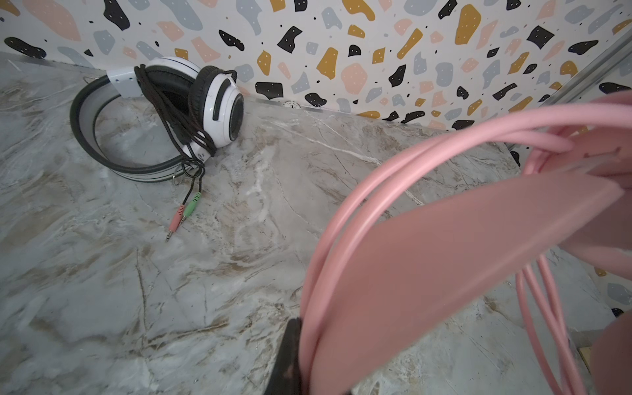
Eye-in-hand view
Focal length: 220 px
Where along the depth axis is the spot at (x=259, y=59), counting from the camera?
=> About 41.6 cm.
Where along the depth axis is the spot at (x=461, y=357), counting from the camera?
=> About 30.1 cm.
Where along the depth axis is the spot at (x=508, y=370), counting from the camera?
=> About 30.9 cm.
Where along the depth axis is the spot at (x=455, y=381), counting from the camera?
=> About 28.5 cm.
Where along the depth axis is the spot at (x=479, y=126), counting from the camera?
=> About 6.5 cm.
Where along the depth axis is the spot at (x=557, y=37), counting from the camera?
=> About 42.7 cm.
